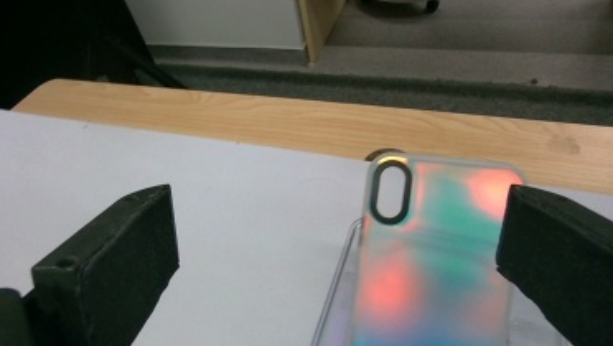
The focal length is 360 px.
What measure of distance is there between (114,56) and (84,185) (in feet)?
4.155

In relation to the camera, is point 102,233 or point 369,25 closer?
point 102,233

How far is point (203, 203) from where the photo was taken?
12.44 inches

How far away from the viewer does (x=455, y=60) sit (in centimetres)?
138.6

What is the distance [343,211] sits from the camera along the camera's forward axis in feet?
0.942

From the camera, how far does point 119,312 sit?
66 millimetres

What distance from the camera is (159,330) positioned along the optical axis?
0.248 meters

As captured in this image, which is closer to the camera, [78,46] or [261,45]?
[78,46]

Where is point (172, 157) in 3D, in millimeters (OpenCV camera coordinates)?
(-136, -16, 362)

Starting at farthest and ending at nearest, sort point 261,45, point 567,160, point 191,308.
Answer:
point 261,45, point 567,160, point 191,308

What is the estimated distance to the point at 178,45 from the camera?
5.425 ft

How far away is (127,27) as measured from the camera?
52.13 inches

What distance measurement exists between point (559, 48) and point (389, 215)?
1542 millimetres

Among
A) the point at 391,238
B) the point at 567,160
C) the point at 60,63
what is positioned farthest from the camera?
the point at 60,63

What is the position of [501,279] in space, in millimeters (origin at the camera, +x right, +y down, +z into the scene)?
(89, 48, 162)

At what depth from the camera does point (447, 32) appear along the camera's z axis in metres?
1.513

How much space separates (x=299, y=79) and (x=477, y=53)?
702 mm

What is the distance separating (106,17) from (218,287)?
4.613 feet

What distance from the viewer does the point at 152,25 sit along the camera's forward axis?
159.8 cm

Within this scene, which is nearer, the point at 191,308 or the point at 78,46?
the point at 191,308

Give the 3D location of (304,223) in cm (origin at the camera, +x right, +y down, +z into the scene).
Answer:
(-0.2, 4.0, 28.6)

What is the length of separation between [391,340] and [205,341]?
13.1cm

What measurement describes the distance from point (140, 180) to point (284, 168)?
0.144 metres
